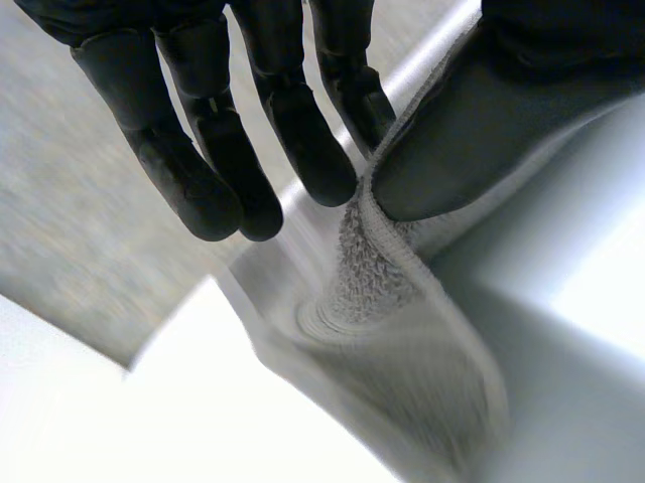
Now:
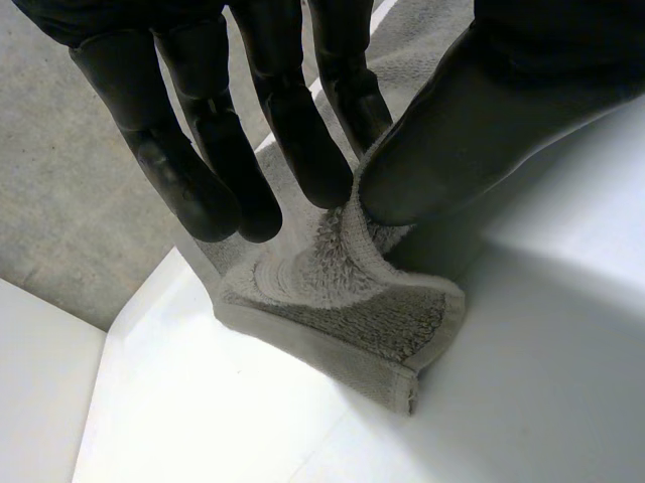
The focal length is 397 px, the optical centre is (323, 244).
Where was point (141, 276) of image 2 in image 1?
[167, 311]
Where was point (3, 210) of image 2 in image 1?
[35, 241]
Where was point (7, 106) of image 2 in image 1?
[47, 138]
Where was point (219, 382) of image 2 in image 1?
[259, 462]
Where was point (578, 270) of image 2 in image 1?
out of view
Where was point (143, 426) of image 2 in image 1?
out of view
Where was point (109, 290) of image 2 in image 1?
[134, 324]
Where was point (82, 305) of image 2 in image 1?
[105, 339]
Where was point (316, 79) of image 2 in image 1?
hidden
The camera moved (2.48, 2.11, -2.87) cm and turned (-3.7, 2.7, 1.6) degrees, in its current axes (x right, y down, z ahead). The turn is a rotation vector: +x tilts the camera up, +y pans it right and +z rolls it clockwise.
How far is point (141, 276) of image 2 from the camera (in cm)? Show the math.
In image 1: (167, 311)
Lens distortion: small
Without the rotation = (167, 311) rotated by (3.7, -2.7, -1.6) degrees = (148, 291)
Parallax in y = 291 − 276 = 15 px
Pixels from centre = 291 − 244 = 47 px
Depth = (focal length × move down − pixels from centre × move ahead) ÷ parallax = (397 × 2.11 − 47 × (-2.87)) ÷ 15 = (837.67 − (-134.89)) ÷ 15 = 972.56 ÷ 15 = 64.8 cm
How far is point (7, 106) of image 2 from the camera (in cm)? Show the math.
In image 1: (47, 138)
Lens distortion: small
Without the rotation = (47, 138) rotated by (3.7, -2.7, -1.6) degrees = (9, 114)
Parallax in y = 114 − 106 = 8 px, too small to triangulate
Depth by eye ≈ 52.5 cm
